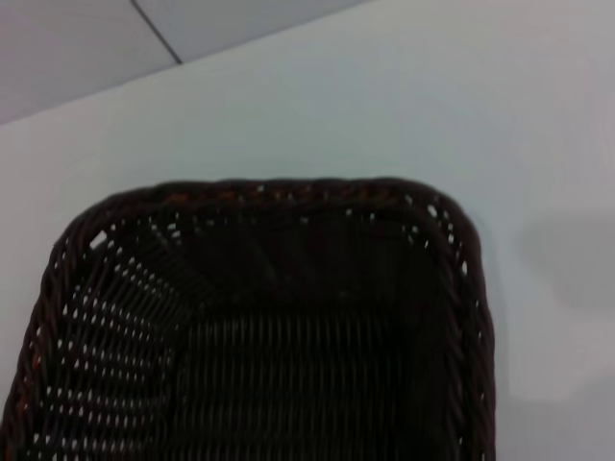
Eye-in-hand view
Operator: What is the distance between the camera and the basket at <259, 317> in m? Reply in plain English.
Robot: Depth: 0.358 m.
